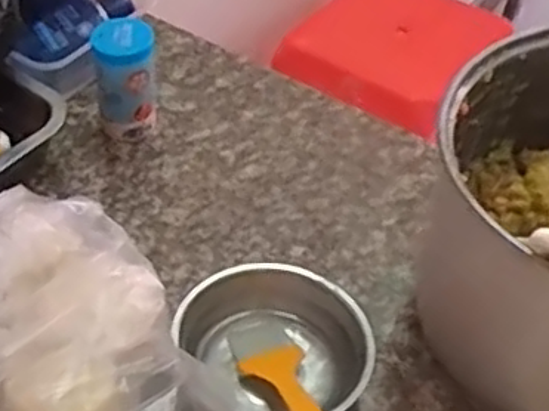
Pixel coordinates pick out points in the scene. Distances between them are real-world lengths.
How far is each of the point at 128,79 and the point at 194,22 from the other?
756mm

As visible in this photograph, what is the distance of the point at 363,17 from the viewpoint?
1.295 metres

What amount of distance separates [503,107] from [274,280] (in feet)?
0.596

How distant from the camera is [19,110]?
2.149 feet

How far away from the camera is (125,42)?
0.649m

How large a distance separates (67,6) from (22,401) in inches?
17.42

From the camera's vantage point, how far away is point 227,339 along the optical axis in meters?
0.549

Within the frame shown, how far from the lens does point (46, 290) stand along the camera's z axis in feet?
1.524

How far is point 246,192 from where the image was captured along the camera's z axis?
0.657m

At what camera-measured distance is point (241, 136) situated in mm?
704

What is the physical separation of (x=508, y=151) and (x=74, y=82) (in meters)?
0.372

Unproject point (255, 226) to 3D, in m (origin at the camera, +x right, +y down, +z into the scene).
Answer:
(-0.015, 0.016, 0.631)

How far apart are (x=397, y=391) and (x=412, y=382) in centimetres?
1.3

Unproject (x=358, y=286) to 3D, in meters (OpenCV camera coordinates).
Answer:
(0.058, 0.057, 0.599)

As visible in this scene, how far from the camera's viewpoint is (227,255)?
24.06 inches

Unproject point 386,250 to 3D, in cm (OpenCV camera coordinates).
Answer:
(8.0, 3.4, 62.5)

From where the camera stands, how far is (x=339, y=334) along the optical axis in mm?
527

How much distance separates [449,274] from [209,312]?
5.93 inches
